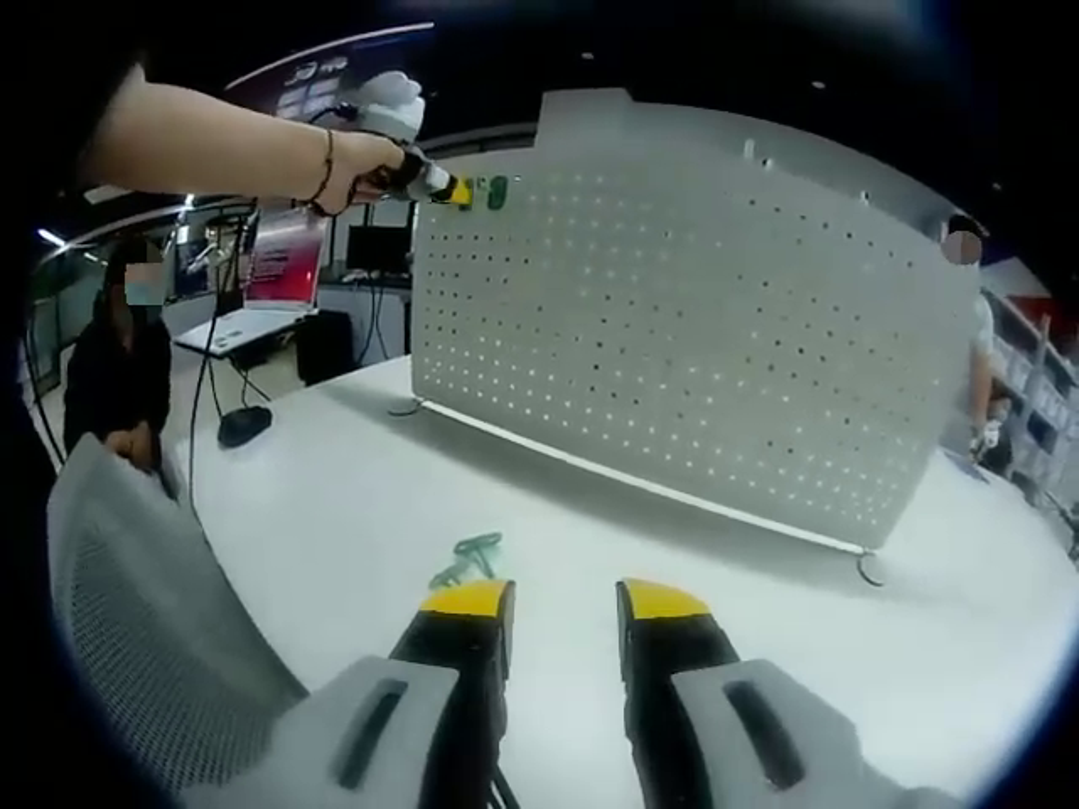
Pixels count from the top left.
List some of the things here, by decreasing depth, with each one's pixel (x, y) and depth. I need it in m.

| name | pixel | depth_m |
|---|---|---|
| black monitor | [370, 248] | 2.387 |
| white pegboard | [697, 321] | 0.325 |

